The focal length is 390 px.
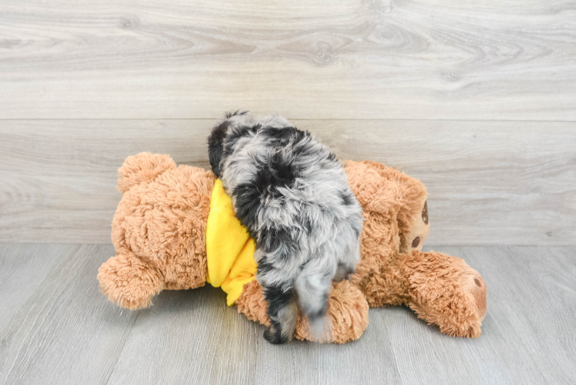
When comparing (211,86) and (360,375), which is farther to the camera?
(211,86)

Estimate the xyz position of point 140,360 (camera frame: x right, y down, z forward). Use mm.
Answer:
(-262, 297, 689)

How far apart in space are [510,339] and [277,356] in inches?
17.7

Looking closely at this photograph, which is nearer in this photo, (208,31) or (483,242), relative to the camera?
(208,31)

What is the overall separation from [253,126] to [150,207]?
0.25 meters

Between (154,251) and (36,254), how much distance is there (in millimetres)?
483

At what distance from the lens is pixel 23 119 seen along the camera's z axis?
0.92 metres

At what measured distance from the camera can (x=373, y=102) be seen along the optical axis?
91cm

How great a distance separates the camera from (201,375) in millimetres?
658

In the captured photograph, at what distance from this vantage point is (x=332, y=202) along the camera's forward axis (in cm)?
64

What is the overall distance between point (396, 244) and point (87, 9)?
0.83 metres

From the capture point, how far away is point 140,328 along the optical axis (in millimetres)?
760

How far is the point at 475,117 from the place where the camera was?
3.03 feet

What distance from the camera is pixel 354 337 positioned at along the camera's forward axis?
0.71 metres

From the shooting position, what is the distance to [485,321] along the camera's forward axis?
2.60 feet

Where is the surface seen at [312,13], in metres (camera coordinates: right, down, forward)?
(0.05, -0.39, 0.84)

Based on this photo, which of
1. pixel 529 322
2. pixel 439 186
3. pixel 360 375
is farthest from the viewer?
pixel 439 186

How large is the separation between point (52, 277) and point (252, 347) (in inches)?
20.9

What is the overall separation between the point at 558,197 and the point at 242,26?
2.92 ft

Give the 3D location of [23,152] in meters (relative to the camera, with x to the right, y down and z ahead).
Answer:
(-0.65, -0.10, 0.95)

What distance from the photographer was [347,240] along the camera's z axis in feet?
2.10

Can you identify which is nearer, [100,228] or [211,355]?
[211,355]

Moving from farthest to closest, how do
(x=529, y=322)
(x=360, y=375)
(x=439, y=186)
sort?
(x=439, y=186), (x=529, y=322), (x=360, y=375)
